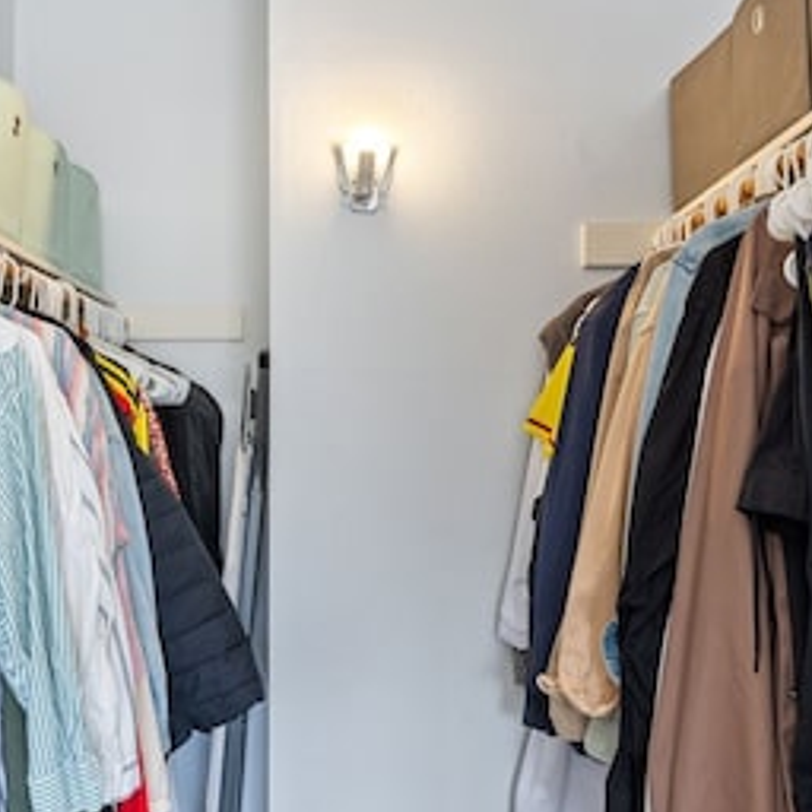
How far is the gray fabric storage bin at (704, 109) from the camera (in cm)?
175.8
